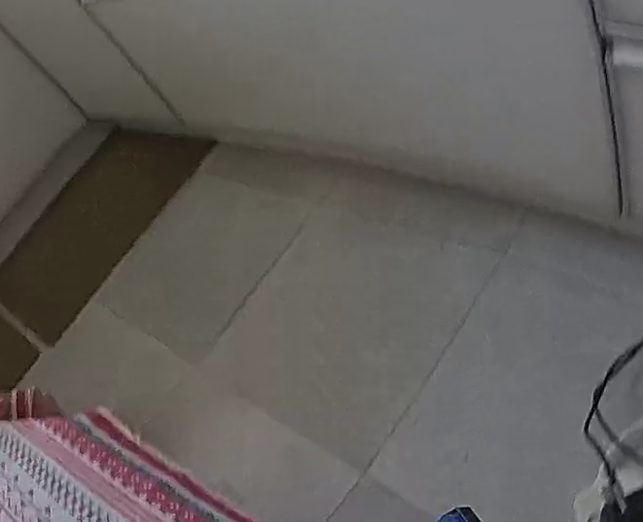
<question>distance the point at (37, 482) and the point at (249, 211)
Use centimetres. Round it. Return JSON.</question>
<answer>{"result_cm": 59}</answer>
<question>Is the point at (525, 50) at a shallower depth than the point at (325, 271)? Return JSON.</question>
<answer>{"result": true}</answer>
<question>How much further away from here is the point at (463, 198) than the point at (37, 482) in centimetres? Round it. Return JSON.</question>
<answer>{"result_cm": 36}</answer>
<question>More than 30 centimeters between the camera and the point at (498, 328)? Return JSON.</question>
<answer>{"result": true}</answer>
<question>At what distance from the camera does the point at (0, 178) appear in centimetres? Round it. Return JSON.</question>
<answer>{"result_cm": 114}</answer>
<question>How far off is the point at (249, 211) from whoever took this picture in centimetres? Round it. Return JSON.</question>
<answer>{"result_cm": 93}</answer>
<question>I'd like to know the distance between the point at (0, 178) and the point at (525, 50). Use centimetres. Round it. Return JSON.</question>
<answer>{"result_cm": 108}</answer>
